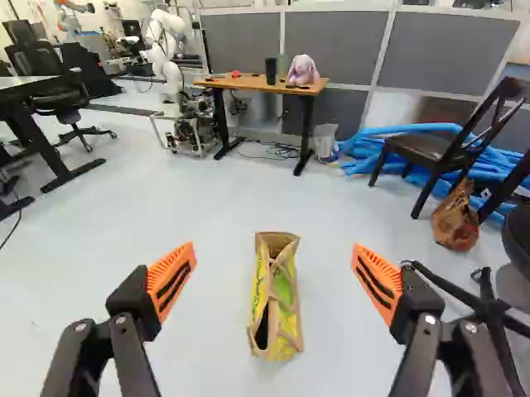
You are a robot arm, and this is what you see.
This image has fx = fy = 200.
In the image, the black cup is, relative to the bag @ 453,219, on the left.
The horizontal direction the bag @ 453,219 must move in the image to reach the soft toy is left.
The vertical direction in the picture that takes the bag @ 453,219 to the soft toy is up.
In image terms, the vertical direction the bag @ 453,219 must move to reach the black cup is up.
